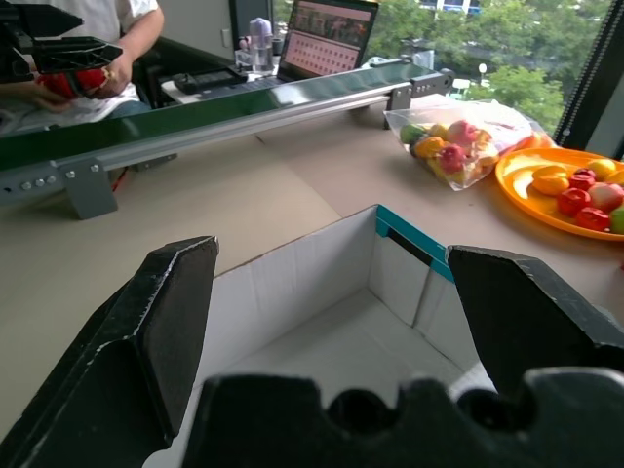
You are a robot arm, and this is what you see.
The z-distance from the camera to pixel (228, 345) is 264 millimetres.
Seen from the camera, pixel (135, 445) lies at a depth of 62 millimetres.
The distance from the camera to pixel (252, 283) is 247 millimetres.
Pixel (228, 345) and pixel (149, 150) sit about 271 millimetres from each other.
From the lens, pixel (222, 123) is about 476 millimetres away.
